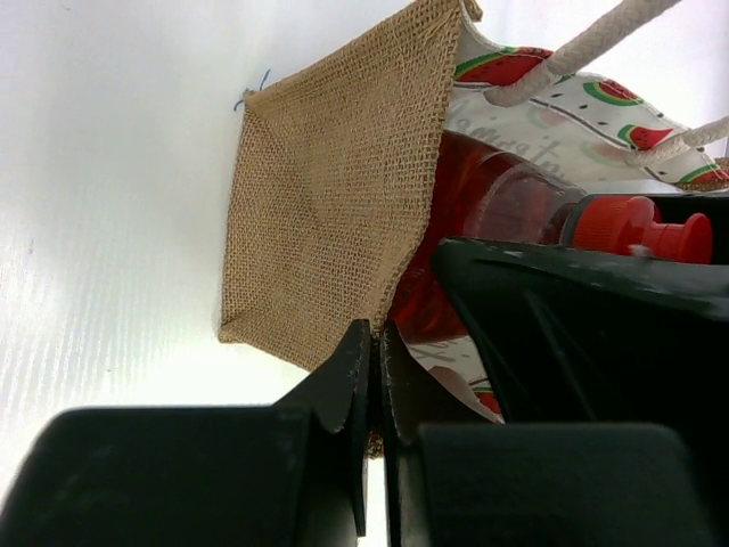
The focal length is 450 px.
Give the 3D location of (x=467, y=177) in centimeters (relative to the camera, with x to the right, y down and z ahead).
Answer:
(3.2, -3.2, 14.5)

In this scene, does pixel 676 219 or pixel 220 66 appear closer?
pixel 676 219

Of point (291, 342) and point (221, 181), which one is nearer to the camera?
point (291, 342)

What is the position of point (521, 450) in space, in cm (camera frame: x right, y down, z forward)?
(1.1, 1.2, 3.1)

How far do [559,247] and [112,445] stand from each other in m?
0.095

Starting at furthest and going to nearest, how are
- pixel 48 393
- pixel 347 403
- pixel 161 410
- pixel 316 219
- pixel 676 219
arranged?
pixel 48 393 > pixel 316 219 > pixel 676 219 > pixel 347 403 > pixel 161 410

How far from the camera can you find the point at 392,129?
138 millimetres

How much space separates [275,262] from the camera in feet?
0.680

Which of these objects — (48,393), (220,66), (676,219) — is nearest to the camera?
(676,219)

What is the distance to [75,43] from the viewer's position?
0.645 ft

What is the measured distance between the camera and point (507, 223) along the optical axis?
0.439ft

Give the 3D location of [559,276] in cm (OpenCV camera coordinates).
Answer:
(3.8, 0.0, 8.9)

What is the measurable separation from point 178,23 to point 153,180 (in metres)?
0.079

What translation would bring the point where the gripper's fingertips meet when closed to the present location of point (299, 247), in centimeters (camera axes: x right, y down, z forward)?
(-3.1, -3.0, 4.1)

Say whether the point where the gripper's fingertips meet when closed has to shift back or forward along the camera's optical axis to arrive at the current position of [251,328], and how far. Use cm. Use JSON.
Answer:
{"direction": "forward", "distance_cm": 7.2}

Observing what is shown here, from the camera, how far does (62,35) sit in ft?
0.636

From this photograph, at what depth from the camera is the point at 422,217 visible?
0.127 metres

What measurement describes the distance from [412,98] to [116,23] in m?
0.162

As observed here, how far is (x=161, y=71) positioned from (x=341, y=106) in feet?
0.368

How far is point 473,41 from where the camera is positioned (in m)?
0.127

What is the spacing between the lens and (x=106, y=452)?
1.23 inches

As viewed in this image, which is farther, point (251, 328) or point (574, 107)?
point (251, 328)

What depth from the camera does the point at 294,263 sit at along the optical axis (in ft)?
0.628

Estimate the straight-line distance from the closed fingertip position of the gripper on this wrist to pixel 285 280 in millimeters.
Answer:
63

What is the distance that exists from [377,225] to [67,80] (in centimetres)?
16.3

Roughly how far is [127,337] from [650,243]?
227mm

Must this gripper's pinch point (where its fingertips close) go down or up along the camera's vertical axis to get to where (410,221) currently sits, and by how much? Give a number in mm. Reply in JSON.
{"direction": "up", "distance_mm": 35}
